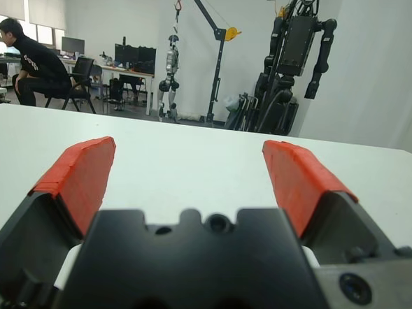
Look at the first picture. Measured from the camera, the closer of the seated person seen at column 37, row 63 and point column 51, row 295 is point column 51, row 295.
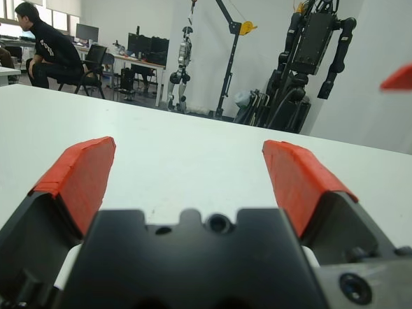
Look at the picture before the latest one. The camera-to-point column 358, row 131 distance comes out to 2.29 meters.
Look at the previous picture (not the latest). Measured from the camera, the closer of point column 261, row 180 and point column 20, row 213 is point column 20, row 213.
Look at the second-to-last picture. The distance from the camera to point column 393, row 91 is 2.14 meters.
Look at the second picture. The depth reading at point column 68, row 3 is 3.89 meters.
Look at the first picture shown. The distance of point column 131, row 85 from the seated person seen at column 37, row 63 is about 1.84 meters.
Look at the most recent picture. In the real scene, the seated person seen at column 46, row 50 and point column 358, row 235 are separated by 2.60 meters, point to point.
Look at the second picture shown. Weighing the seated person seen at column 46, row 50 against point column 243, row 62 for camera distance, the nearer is the seated person seen at column 46, row 50.
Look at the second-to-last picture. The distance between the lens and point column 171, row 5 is 2.76 meters.
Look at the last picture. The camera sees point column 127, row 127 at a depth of 0.44 meters.
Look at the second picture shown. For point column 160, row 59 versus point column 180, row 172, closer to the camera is point column 180, row 172.
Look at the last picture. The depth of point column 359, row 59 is 2.07 meters.
